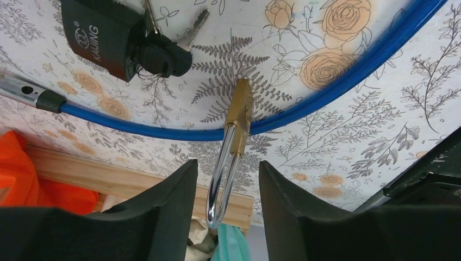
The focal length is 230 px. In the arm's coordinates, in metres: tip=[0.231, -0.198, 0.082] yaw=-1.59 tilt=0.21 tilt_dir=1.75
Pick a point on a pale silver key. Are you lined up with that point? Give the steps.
Pale silver key: at (185, 43)
Going straight down, the gripper lands at: (238, 119)
Offset right in the image ≈ -0.048 m
Offset up in the image ≈ 0.034 m
Image right, in the arm's axes = (cos(yaw), sin(yaw)) = (cos(-1.59), sin(-1.59)) = (-0.019, -1.000)
Image up, in the arm's axes = (-sin(yaw), cos(yaw)) = (1.000, -0.019)
Move = offset right * image right + offset up * image up = -0.048 * (-0.019, -1.000) + 0.034 * (1.000, -0.019) = (0.035, 0.047) m
Goal = tip + move = (0.231, -0.198) + (0.035, 0.047) = (0.266, -0.151) m
Length of the move = sqrt(0.035^2 + 0.047^2) = 0.059 m
Lined up (within 0.02 m)? 0.059 >= 0.02, so no
